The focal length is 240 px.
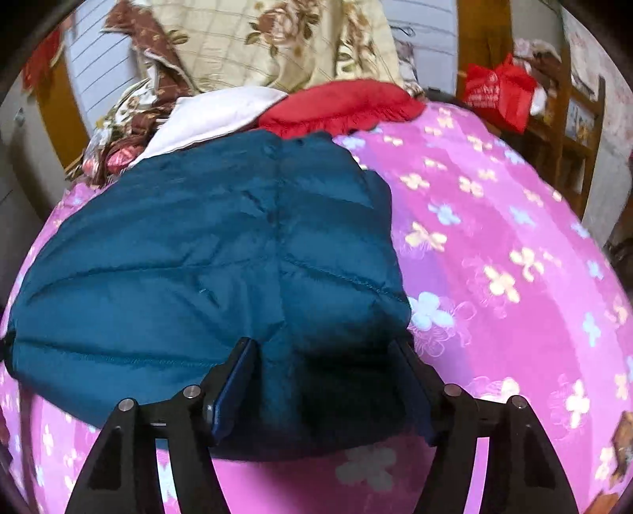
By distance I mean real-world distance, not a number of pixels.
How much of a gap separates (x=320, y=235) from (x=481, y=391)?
0.485 feet

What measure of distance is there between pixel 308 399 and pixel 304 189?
137 millimetres

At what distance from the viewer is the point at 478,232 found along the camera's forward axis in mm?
212

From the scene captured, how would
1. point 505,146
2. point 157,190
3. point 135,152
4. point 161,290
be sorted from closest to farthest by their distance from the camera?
point 161,290 < point 157,190 < point 505,146 < point 135,152

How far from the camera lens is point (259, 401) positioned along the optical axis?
0.098 m

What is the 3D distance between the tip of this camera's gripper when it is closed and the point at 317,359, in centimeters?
1.8

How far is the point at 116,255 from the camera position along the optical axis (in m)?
0.136

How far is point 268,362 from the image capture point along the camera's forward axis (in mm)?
109

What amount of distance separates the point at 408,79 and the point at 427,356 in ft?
3.026

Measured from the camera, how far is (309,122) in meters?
0.378

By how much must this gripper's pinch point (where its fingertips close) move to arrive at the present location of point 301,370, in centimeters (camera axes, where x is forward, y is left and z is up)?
(-2.1, 0.9, -0.6)

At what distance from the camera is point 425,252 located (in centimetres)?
20.3

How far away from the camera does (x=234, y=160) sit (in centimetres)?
21.3

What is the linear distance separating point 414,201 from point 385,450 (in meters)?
0.244

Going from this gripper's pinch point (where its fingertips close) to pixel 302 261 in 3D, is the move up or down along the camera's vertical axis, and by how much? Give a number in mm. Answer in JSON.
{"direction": "up", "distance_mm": 46}

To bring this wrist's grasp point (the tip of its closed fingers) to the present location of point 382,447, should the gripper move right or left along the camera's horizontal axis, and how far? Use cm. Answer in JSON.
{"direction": "right", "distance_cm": 3.7}

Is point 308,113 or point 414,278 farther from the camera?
point 308,113

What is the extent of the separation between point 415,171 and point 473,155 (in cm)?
15.7

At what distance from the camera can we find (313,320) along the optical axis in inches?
4.53

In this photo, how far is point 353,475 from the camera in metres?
0.107

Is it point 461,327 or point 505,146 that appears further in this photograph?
point 505,146

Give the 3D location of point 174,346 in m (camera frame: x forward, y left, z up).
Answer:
(0.110, 0.077, -0.036)

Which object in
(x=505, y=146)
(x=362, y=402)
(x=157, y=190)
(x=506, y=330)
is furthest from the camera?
(x=505, y=146)

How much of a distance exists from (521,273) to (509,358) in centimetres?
9.5

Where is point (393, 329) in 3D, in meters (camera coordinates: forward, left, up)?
(0.114, -0.037, -0.025)

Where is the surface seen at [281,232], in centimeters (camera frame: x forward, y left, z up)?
(14.3, 2.2, 2.8)

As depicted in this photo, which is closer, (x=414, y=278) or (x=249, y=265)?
(x=249, y=265)
